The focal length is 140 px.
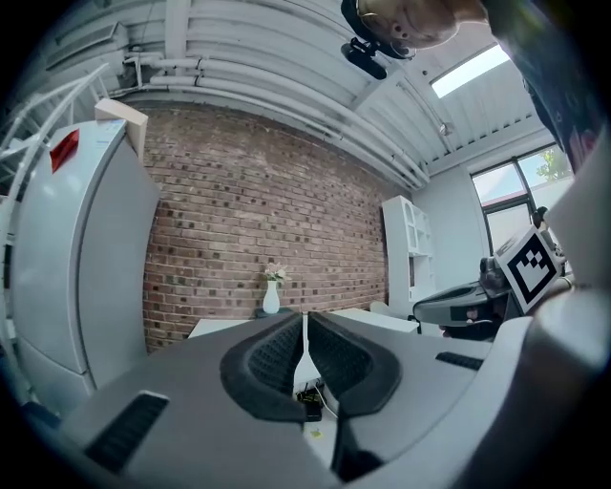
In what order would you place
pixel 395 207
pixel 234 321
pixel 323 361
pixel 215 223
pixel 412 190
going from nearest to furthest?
1. pixel 323 361
2. pixel 234 321
3. pixel 215 223
4. pixel 395 207
5. pixel 412 190

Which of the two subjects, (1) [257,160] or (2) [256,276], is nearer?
(2) [256,276]

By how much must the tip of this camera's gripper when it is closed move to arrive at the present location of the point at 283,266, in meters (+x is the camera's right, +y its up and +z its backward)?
(-0.156, -0.106, -0.814)

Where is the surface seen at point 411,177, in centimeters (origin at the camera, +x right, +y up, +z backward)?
(188.0, 115.9, -209.2)

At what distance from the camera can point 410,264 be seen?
1.900m

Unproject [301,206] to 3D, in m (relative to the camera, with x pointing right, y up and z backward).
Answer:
(-0.040, 0.312, -1.236)

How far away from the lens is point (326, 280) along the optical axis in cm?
121.7

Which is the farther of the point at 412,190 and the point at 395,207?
the point at 412,190

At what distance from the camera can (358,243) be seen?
1.495m

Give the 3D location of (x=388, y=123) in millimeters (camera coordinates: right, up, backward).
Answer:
(1193, 1726, -1571)

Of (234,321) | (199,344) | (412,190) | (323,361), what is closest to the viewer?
(199,344)

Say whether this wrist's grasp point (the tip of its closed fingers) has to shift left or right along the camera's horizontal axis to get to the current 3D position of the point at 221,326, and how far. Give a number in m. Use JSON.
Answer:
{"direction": "left", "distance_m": 0.491}

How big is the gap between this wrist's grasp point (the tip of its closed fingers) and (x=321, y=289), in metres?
1.133

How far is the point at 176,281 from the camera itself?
70.6cm

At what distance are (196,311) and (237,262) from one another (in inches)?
16.66

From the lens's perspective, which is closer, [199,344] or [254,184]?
[199,344]

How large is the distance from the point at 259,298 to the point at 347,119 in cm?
213.0

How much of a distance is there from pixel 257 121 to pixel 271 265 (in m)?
1.447

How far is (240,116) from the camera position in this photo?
1.105 metres

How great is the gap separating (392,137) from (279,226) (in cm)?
231.4

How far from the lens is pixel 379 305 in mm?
1318

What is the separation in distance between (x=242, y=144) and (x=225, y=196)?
542 millimetres

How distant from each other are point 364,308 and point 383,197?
1586mm

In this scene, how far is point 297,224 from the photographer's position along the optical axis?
1185 mm

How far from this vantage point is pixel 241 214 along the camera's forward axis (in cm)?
98.1

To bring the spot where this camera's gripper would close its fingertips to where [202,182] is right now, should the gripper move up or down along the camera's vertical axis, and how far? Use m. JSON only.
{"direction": "up", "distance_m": 0.488}

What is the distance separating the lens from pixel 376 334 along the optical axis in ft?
0.211
